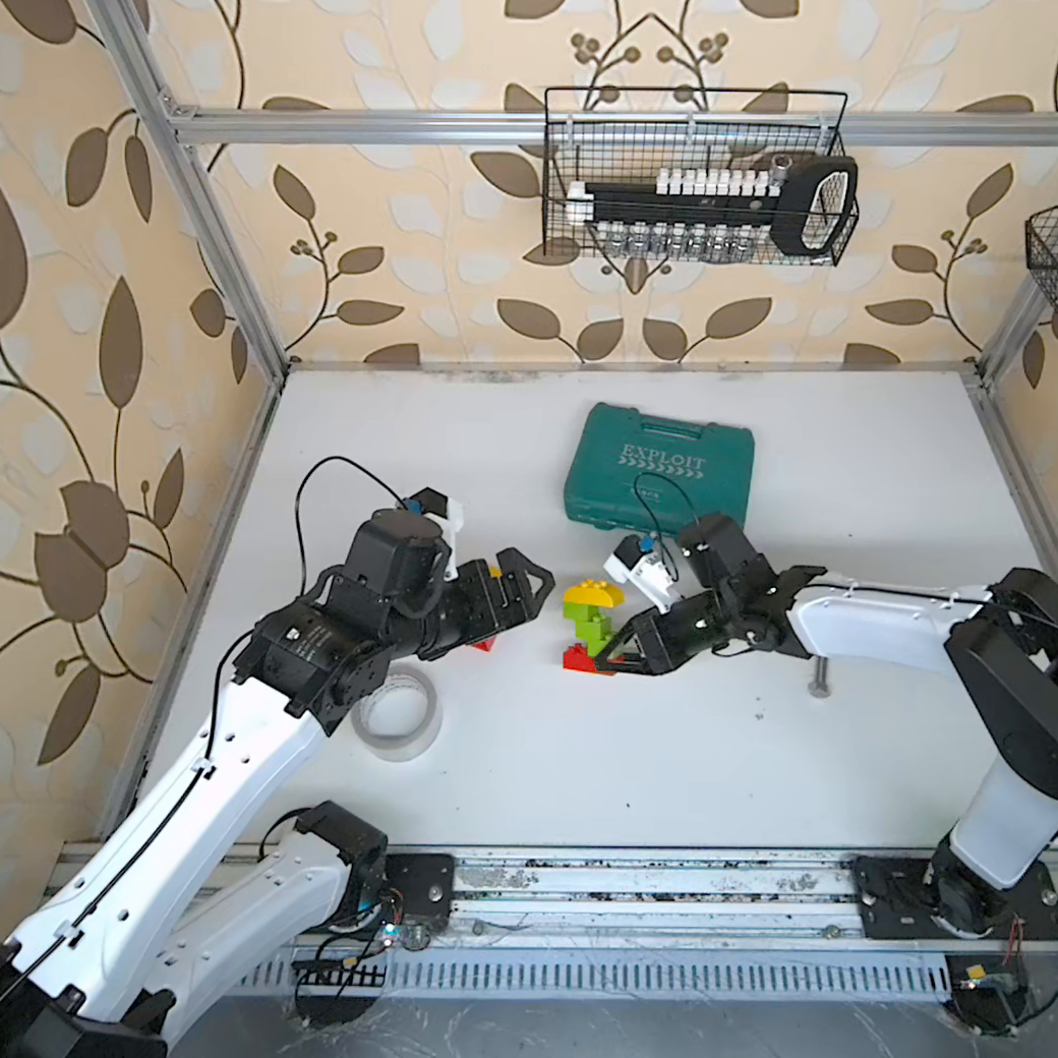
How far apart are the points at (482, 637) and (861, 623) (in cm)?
31.4
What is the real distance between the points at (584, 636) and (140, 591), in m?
0.548
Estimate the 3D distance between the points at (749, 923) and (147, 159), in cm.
110.7
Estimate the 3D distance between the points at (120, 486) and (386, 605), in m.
0.518
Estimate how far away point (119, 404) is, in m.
0.873
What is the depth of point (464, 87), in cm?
91.2
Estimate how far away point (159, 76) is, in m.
0.900
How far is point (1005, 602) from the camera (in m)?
0.529
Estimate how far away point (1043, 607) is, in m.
0.505
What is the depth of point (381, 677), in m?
0.548
